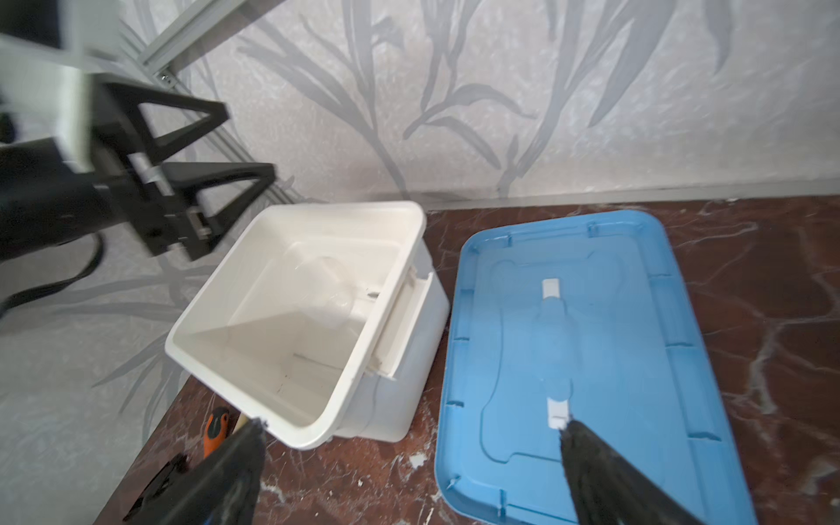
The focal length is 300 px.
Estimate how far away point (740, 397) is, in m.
0.258
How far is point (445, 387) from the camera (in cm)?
36.0
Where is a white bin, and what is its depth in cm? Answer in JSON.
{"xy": [307, 330], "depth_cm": 53.2}
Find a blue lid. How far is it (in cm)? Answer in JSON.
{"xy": [605, 347], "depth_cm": 31.5}
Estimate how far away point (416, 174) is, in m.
0.571
